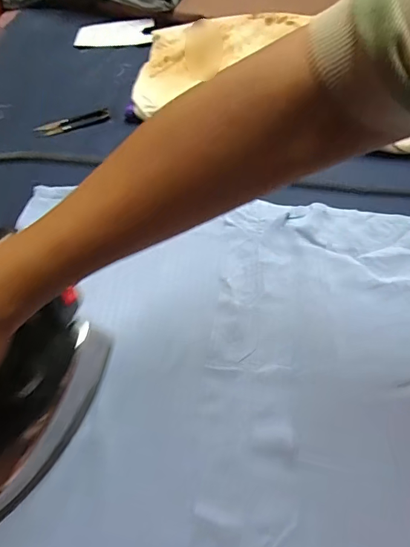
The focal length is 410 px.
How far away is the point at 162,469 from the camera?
1.074 feet

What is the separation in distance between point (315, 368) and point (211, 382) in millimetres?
95

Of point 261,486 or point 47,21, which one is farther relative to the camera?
point 47,21

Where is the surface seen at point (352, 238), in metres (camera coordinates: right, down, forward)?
(0.165, -0.039, 0.458)

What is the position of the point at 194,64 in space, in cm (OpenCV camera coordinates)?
(-1.5, -30.7, 60.4)

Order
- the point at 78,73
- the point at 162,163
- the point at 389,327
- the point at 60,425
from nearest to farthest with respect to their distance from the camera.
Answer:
1. the point at 162,163
2. the point at 60,425
3. the point at 389,327
4. the point at 78,73

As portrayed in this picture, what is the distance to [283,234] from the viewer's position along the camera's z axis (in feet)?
1.486

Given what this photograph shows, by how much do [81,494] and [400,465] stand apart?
251 mm

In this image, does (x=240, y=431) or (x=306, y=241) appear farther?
(x=306, y=241)

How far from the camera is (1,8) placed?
28.73 inches

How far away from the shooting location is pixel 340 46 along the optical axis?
0.604 ft

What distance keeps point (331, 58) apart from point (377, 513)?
312mm

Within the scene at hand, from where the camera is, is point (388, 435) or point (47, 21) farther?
point (47, 21)

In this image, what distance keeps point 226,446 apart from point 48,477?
14.1 centimetres

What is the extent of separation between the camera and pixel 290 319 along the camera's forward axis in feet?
1.315

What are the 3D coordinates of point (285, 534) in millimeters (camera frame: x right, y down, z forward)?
(60, 193, 304)

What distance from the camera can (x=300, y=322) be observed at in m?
0.399

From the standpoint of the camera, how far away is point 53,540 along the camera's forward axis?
30.3 cm

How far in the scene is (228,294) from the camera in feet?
1.362

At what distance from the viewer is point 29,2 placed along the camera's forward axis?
0.726m

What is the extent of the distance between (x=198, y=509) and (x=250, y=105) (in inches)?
11.28

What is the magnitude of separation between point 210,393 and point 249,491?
3.22 inches

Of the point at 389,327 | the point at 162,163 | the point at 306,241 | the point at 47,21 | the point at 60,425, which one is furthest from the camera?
the point at 47,21
